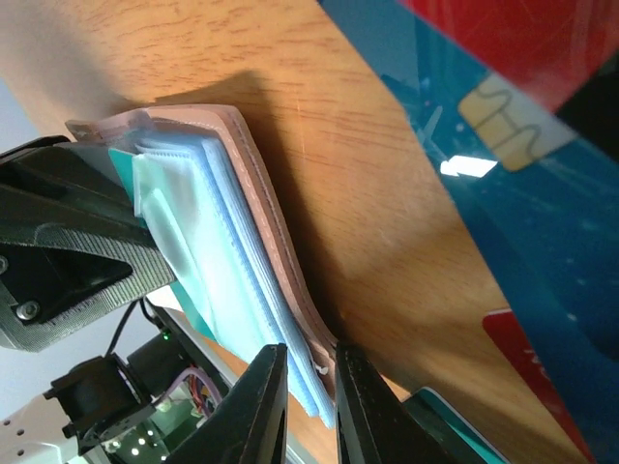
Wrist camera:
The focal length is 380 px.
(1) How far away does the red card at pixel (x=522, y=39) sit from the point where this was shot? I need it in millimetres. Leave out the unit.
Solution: 30
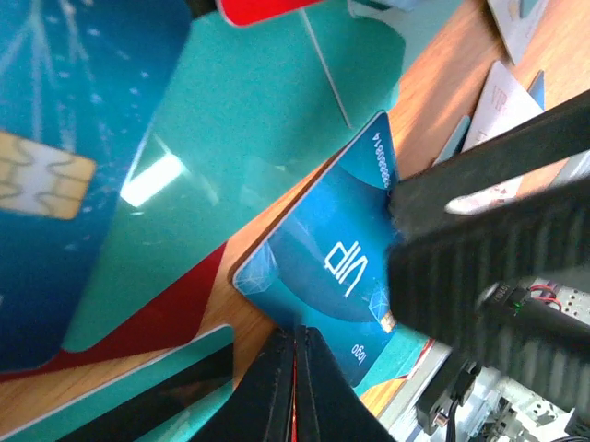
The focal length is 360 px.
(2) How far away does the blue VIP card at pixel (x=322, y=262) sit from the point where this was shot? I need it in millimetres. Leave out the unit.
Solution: 92
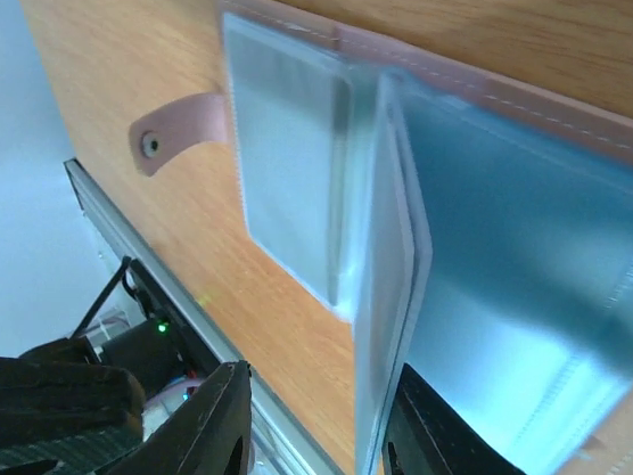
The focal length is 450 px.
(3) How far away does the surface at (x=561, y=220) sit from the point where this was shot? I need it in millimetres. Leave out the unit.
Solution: 83
